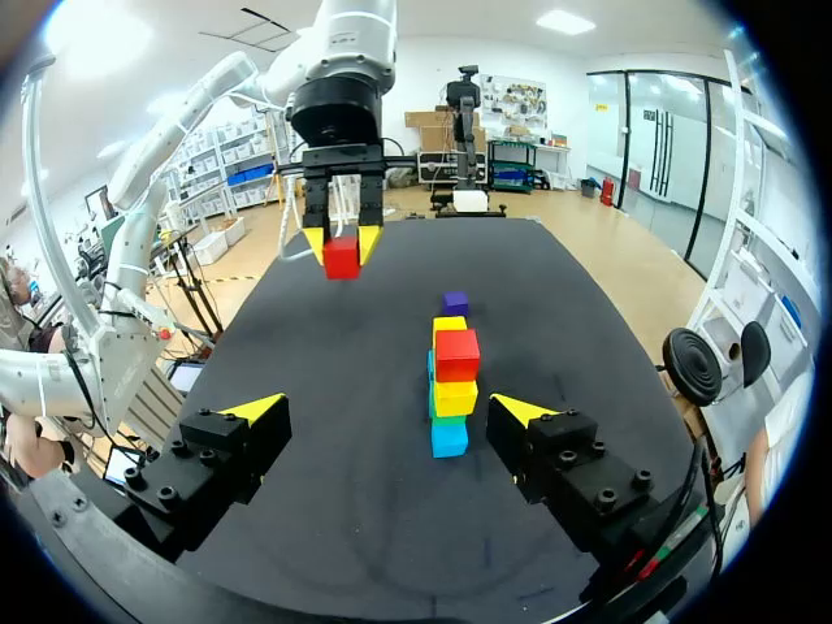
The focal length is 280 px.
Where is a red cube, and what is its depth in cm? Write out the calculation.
Position in the image: (458, 350)
Edge pixels: (456, 330), (456, 381)
Span in pixels = 381 − 330 = 51 px
Physical span ≈ 3.8 cm
Depth = focal length × physical span ÷ span in pixels = 280 × 3.8 ÷ 51 = 20.9 cm
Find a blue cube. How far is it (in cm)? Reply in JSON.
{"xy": [449, 438], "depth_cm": 22.0}
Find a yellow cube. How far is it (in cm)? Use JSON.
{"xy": [455, 397], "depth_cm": 19.5}
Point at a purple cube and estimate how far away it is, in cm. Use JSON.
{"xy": [455, 302], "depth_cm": 37.8}
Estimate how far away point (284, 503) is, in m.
0.194
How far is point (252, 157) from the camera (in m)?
3.745
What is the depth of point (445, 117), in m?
3.260
